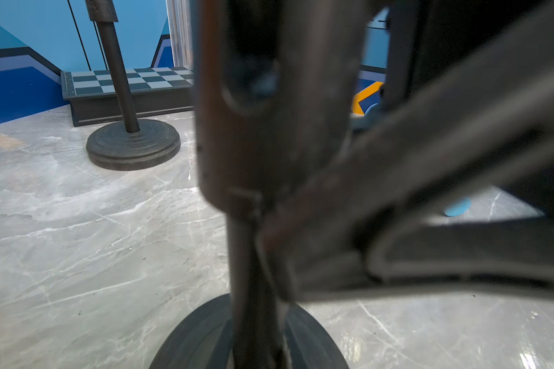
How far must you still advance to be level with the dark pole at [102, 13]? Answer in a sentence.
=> Depth-wise, along the approach, the dark pole at [102, 13] lies in front of the fingers by 217 millimeters.
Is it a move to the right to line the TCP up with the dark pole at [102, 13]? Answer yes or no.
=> No.
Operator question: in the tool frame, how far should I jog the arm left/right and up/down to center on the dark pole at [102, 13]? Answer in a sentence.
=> Aligning the claw with the dark pole at [102, 13] in the end effector's frame takes 153 millimeters left and 141 millimeters up.
